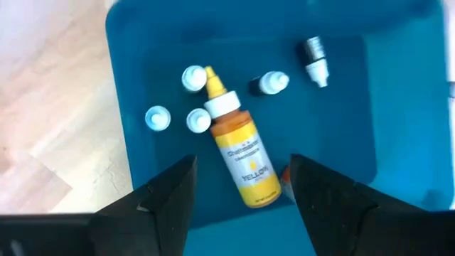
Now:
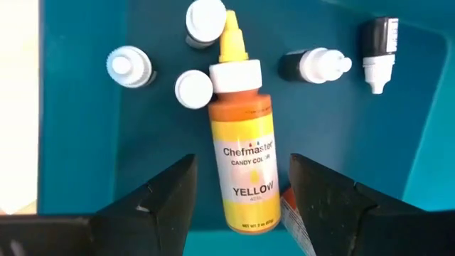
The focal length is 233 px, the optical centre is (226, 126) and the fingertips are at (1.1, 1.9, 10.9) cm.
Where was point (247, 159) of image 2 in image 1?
[244, 154]
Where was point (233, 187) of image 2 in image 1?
[241, 176]
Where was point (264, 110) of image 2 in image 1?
[246, 120]
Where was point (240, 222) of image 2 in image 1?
[253, 199]
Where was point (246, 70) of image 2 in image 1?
[227, 98]
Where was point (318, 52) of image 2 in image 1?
[267, 75]
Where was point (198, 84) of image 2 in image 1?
[200, 116]
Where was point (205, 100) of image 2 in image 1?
[207, 125]
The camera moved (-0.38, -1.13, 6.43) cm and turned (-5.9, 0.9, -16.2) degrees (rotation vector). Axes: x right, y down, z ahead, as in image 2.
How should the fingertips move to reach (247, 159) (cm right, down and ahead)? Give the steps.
In image 1: (244, 154)
Lens distortion: small
Corrected for the turn = (244, 154) rotated by (5.9, -0.9, 16.2) degrees = (235, 134)
Parallax in y = 134 - 159 = -25 px
Pixels from centre = 134 - 126 = 8 px
Depth = (focal length * move down - pixels from centre * move ahead) / parallax = (233 * (-1.13) - 8 * 6.43) / (-25) = (-263.29 - 51.44) / (-25) = -314.73 / (-25) = 12.6 cm
Right of the camera = (x - centre x) * depth / focal length = (247 - 226) * 12.6 / 233 = 1.1 cm
Down from the camera = (y - centre y) * depth / focal length = (159 - 126) * 12.6 / 233 = 1.8 cm
From the fingertips = (right, down, depth) - fingertips = (1.1, 1.8, 12.6) - (1.1, 1.9, 10.9) = (0.0, -0.1, 1.7) cm
Between the fingers? no
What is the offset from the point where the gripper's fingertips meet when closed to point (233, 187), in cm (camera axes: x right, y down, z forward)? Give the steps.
In image 1: (241, 176)
Lens distortion: small
Corrected for the turn = (241, 176) rotated by (5.9, -0.9, 16.2) degrees = (226, 153)
Parallax in y = 153 - 187 = -34 px
Pixels from centre = 153 - 126 = 27 px
Depth = (focal length * move down - pixels from centre * move ahead) / parallax = (233 * (-1.13) - 27 * 6.43) / (-34) = (-263.29 - 173.61) / (-34) = -436.9 / (-34) = 12.8 cm
Right of the camera = (x - centre x) * depth / focal length = (233 - 226) * 12.8 / 233 = 0.4 cm
Down from the camera = (y - centre y) * depth / focal length = (187 - 126) * 12.8 / 233 = 3.4 cm
From the fingertips = (right, down, depth) - fingertips = (0.4, 3.4, 12.8) - (1.1, 1.9, 10.9) = (-0.7, 1.5, 1.9) cm
Between the fingers? no
